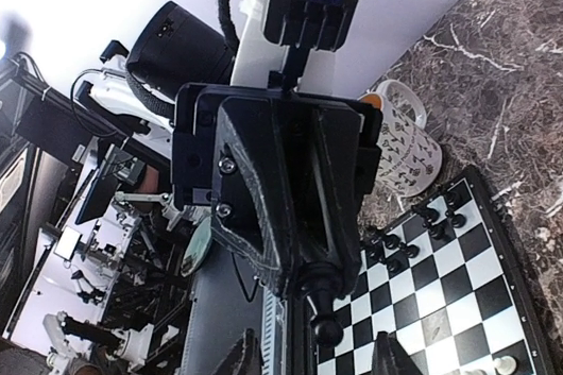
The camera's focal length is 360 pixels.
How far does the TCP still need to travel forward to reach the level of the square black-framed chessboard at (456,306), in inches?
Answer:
Approximately 6.3 inches.
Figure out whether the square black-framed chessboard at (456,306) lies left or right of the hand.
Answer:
For the square black-framed chessboard at (456,306), it's right.
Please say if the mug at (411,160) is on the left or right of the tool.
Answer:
Hmm, right.
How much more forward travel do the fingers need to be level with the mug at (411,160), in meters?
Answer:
Close to 0.318 meters.
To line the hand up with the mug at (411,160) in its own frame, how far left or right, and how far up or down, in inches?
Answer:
The gripper should go 4.4 inches right and 3.3 inches down.
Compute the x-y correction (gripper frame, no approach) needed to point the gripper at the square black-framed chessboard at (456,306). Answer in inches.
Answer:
You'd move 5.1 inches right and 6.3 inches down.
